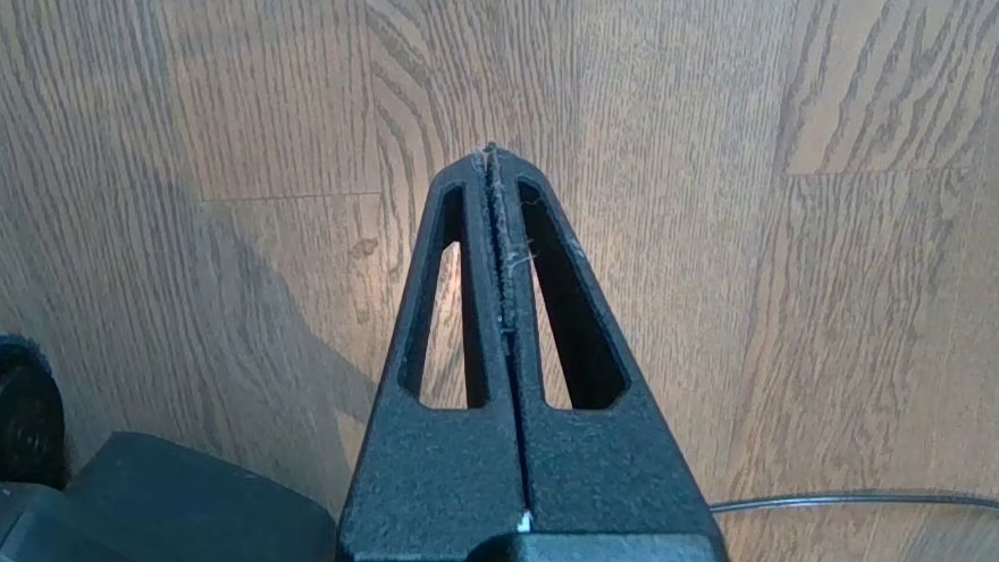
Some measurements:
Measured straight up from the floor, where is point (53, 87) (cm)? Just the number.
0.0
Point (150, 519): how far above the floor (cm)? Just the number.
10.4
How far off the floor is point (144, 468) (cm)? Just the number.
6.4
